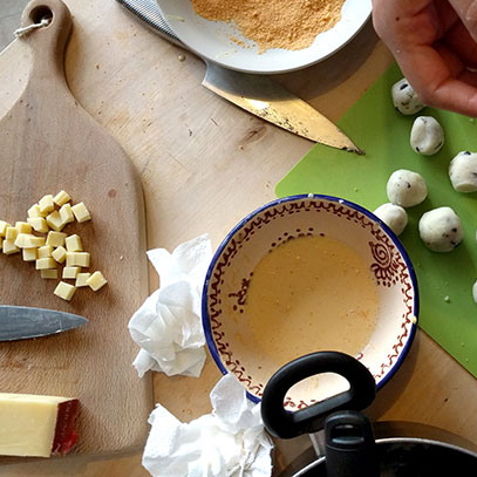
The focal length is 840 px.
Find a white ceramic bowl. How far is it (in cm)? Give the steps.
Location: (278, 232)
Edge pixels: (203, 309), (414, 272)
Apparent size = sqrt((414 - 203)**2 + (309 - 272)**2) = 214 px
Real size ~ 15.5 cm
Depth = focal length * real size / apparent size = 840 * 15.5 / 214 = 60.8 cm
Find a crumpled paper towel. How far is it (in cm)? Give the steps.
Location: (174, 312)
Edge pixels: (163, 372), (188, 242)
Apparent size = sqrt((188 - 163)**2 + (372 - 242)**2) = 132 px
Real size ~ 9.8 cm
Depth = focal length * real size / apparent size = 840 * 9.8 / 132 = 62.4 cm
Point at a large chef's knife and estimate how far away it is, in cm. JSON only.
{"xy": [242, 83], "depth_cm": 67.2}
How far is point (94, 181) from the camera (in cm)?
66.2
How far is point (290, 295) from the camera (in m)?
0.630
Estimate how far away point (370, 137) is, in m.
0.672
